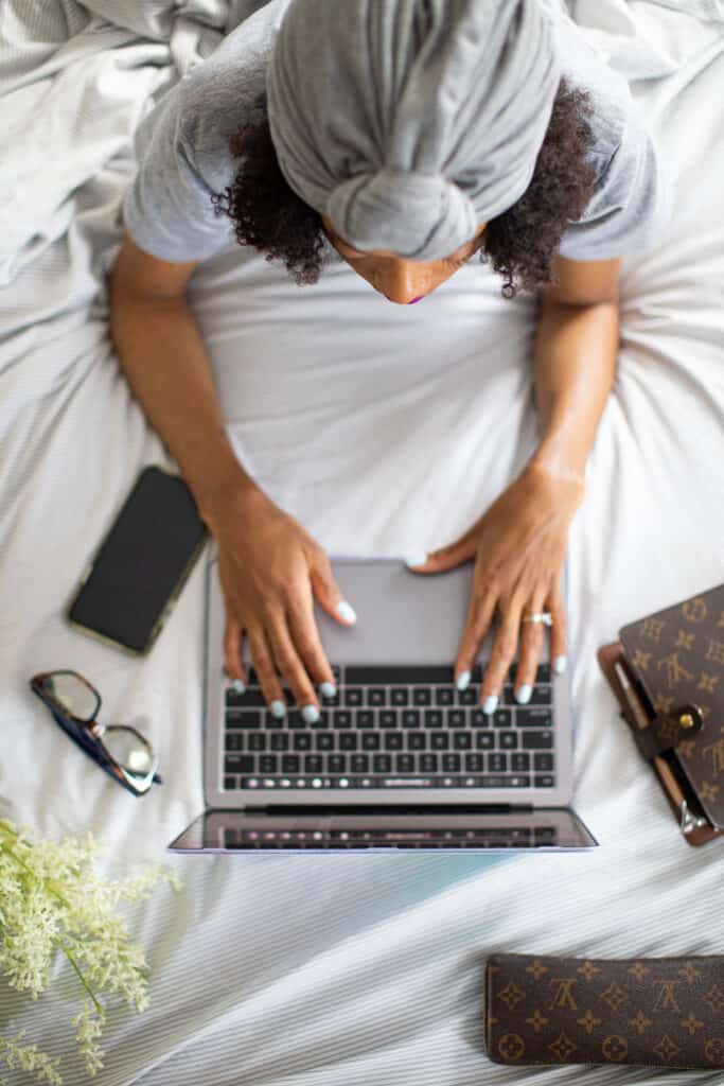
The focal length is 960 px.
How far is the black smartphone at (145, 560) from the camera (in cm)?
109.6
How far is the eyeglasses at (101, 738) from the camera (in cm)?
104.5
